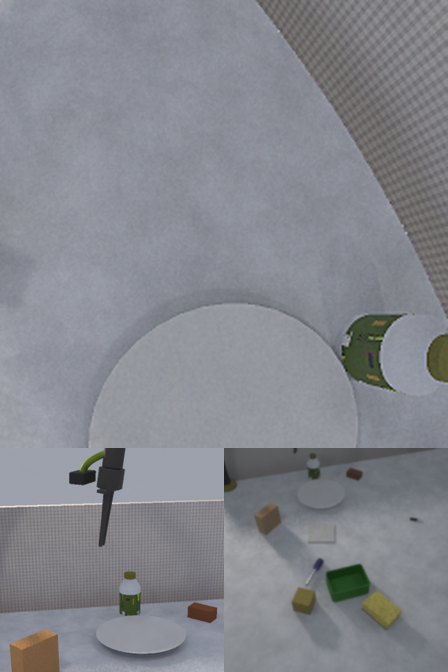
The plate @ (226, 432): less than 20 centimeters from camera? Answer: no
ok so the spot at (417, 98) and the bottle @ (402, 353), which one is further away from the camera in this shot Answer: the spot at (417, 98)
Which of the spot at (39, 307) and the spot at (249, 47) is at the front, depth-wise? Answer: the spot at (39, 307)
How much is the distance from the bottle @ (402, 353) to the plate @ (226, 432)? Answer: 14.8 centimeters
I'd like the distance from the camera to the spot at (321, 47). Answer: 48.4 centimeters
